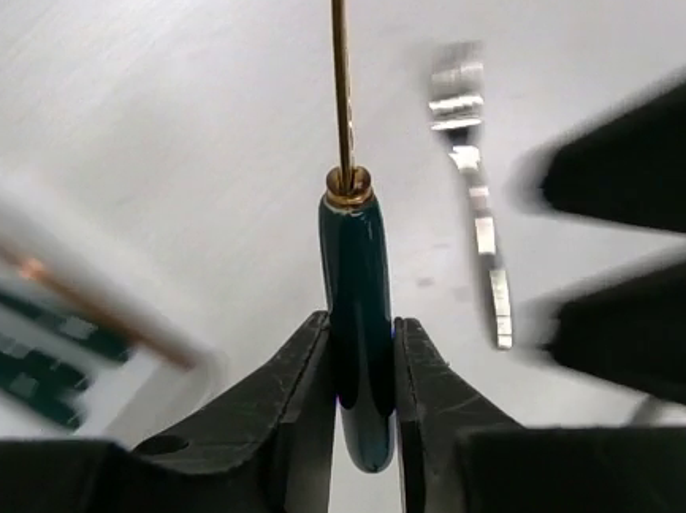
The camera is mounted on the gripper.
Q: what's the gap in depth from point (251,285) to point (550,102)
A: 5.6 cm
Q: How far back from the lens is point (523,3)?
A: 37.7 cm
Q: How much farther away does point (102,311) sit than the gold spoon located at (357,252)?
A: 20.0 cm
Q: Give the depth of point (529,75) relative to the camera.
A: 38.5 cm
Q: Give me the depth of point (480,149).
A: 37.9 cm
